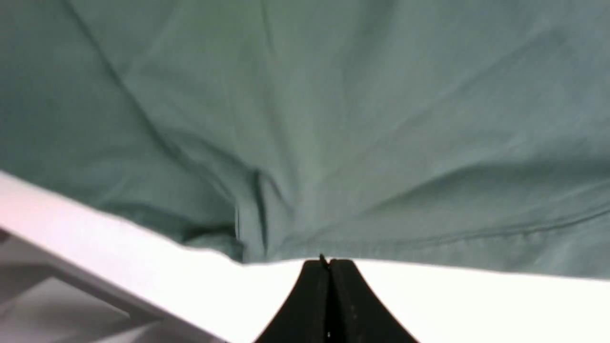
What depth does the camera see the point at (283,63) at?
23.6 cm, roughly.
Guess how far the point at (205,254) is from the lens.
Maybe 27.1 cm.
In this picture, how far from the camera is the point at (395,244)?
It's 24.7 cm away.
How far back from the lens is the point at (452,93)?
It's 22.8 cm away.
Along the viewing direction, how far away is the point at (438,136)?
23.3 cm or so.
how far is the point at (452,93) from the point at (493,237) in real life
approx 8.0 cm
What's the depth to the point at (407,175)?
Estimated at 23.8 cm.
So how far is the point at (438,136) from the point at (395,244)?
Just about 6.5 cm.
